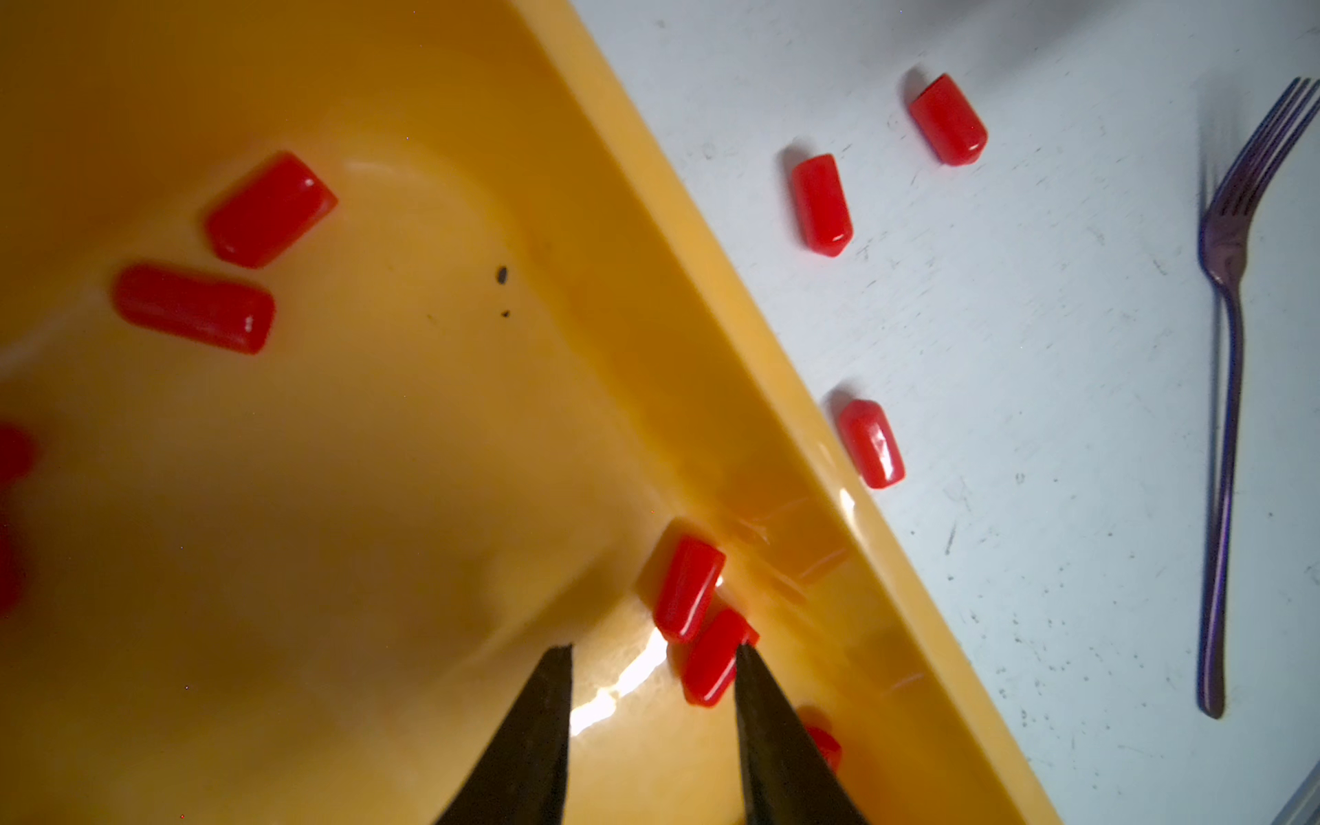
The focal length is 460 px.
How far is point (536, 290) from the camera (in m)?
0.11
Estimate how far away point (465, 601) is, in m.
0.11
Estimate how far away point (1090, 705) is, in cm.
16.7
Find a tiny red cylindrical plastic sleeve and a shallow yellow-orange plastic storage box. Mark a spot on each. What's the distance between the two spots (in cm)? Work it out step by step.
Tiny red cylindrical plastic sleeve: at (222, 313), depth ≈ 9.2 cm
Shallow yellow-orange plastic storage box: at (318, 531), depth ≈ 10.3 cm
Gap in the image plane ≈ 4.5 cm
Depth gap = 10.3 - 9.2 = 1.1 cm
Straight-line distance = √(gap in the image plane² + depth gap²) = √(4.5² + 1.1²) = 4.6 cm
